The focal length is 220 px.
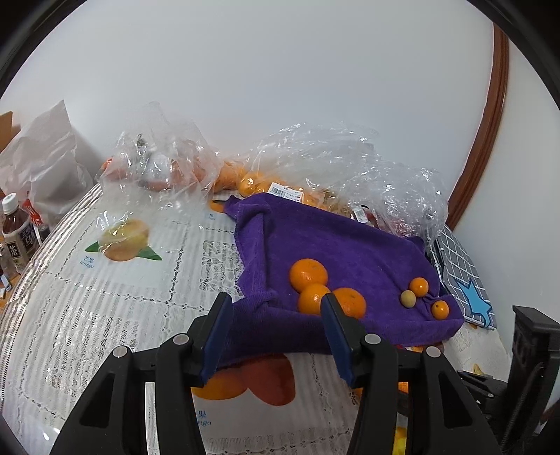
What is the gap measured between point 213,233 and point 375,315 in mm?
221

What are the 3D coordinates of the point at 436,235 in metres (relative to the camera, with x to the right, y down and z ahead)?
(0.360, -0.017, 0.388)

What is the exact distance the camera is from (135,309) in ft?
0.470

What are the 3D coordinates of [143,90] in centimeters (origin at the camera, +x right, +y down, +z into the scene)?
(-26.9, -30.8, 29.2)

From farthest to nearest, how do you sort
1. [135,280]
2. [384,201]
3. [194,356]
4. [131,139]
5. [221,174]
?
1. [384,201]
2. [221,174]
3. [131,139]
4. [135,280]
5. [194,356]

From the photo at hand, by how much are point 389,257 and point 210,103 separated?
1.481 feet

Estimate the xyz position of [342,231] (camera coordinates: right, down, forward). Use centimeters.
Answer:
(11.1, -1.9, 35.0)

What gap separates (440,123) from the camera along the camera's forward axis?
1.386ft

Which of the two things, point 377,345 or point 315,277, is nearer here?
point 377,345

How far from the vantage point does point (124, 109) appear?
0.992 ft

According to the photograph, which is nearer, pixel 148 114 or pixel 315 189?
pixel 148 114

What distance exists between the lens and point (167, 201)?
258 millimetres

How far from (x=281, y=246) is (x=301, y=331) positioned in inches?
5.45

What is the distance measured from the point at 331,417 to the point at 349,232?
287 mm

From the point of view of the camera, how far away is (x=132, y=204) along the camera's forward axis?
20.8 cm

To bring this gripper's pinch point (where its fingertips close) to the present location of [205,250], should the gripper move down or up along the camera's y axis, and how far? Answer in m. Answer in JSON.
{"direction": "up", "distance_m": 0.026}

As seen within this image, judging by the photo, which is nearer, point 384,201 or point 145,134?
point 145,134

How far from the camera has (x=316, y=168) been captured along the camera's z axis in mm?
404

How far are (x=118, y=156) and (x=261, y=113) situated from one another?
0.290 m

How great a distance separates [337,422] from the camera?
120 mm

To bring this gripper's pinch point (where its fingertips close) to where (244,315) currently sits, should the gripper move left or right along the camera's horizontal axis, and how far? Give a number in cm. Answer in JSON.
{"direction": "left", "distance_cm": 2.2}

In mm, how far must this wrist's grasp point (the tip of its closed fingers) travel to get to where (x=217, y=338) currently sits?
57

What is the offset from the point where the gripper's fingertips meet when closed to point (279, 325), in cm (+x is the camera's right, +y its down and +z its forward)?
(0.3, 2.5, 1.8)

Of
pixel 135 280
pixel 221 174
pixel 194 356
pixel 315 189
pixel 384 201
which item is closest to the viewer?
pixel 194 356

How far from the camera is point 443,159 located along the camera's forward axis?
19.53 inches

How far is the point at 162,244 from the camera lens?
211 millimetres

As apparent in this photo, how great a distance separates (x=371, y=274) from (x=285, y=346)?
0.195 m
